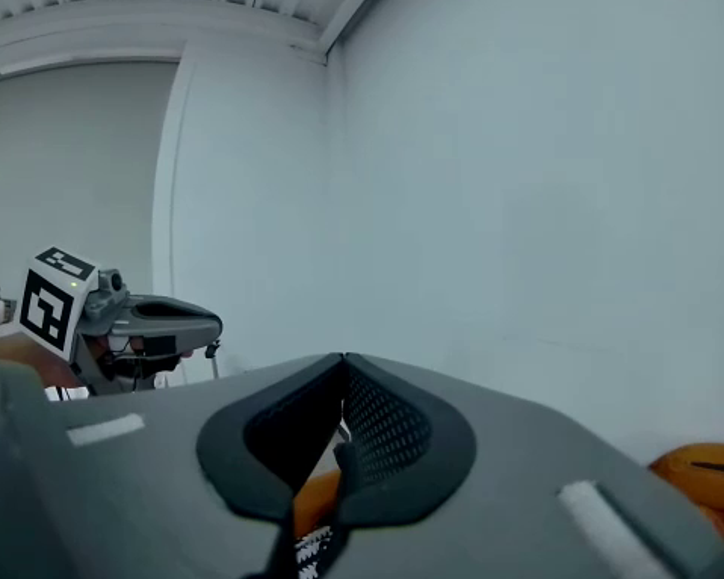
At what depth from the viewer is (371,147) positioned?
110.4cm

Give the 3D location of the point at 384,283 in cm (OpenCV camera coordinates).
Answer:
(11.6, -2.9, 116.6)

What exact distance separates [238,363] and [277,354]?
0.25m

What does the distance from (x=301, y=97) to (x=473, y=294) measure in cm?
165.4

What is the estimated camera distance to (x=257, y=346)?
1337mm

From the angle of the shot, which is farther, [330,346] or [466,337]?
[330,346]

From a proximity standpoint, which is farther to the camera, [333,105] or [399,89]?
[333,105]

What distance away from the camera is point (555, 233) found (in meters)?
0.52

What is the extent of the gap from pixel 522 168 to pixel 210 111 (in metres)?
1.64

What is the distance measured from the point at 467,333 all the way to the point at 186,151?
167.8 centimetres

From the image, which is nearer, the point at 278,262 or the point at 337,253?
the point at 278,262

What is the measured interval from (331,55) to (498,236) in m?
1.83

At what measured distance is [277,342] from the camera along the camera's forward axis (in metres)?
1.40

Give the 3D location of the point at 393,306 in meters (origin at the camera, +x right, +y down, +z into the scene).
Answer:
(0.156, 0.083, 1.131)

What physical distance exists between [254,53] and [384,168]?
134.3 centimetres

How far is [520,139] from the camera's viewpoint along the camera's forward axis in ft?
1.73

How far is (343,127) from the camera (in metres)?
1.26

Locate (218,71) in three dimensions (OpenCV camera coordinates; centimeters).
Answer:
(-93.5, -137.8, 89.8)

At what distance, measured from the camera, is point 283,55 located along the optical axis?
1.08 m

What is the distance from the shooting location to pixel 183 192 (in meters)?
0.98

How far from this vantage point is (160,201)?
3.034 ft
